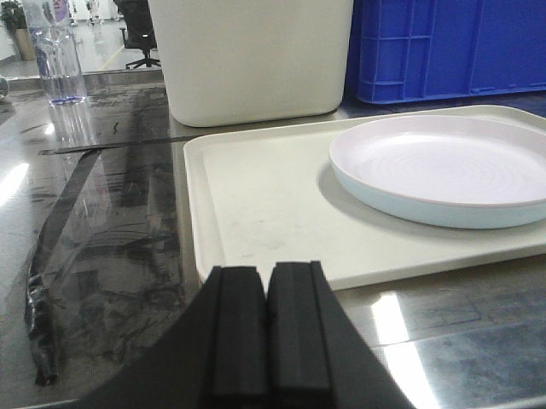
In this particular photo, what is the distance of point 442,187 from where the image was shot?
1.068 ft

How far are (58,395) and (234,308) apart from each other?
137mm

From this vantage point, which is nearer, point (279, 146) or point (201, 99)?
point (279, 146)

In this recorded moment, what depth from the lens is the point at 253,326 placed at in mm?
84

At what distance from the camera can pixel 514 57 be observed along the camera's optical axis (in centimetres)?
56.0

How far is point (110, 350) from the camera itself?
0.661 ft

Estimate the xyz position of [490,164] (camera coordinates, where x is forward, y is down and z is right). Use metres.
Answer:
(0.357, -0.018, 0.190)

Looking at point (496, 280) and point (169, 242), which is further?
point (169, 242)

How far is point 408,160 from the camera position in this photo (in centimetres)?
37.2

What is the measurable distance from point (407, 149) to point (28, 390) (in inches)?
13.34

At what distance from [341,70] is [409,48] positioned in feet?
0.296

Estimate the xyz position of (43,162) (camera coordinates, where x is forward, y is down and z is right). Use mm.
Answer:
(429, -24, -223)

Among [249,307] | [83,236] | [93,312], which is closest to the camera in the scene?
[249,307]

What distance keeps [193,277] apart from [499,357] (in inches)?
6.30

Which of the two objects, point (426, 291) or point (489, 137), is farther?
point (489, 137)

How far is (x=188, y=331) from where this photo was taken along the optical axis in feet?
0.266

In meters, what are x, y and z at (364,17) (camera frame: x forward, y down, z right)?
(0.529, -0.211, 0.126)

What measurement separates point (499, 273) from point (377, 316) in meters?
0.083

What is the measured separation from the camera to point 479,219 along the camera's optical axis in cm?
26.6

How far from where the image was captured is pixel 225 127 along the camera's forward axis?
511 millimetres

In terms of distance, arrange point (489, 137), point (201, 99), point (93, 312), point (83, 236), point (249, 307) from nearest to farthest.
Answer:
point (249, 307) < point (93, 312) < point (83, 236) < point (489, 137) < point (201, 99)

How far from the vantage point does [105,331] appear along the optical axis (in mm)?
213

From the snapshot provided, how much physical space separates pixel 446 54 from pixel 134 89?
0.494 metres
